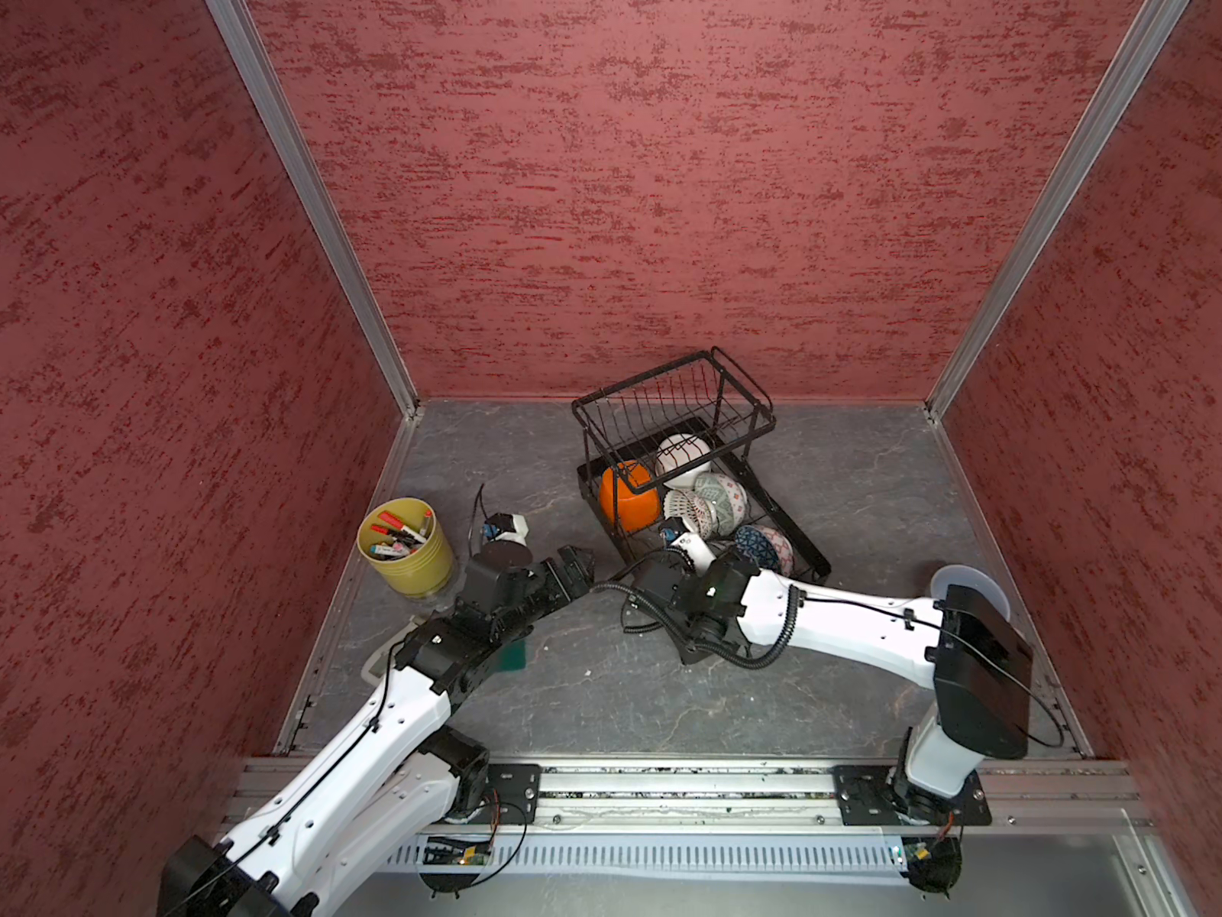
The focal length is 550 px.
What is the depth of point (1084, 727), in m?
0.857
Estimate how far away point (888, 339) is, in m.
1.145
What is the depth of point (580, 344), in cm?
114.9
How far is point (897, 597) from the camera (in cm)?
49.7
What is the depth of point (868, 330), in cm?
112.5
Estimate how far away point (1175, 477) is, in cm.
71.0
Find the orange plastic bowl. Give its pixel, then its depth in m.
(628, 498), 0.951 m
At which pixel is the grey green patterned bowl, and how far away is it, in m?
(728, 500), 0.935 m
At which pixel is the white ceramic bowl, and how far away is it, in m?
(683, 457), 0.813 m
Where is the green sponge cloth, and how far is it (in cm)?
(514, 655), 87.9 cm
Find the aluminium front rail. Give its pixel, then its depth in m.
(720, 796), 0.762 m
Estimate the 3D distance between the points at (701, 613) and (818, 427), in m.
0.738
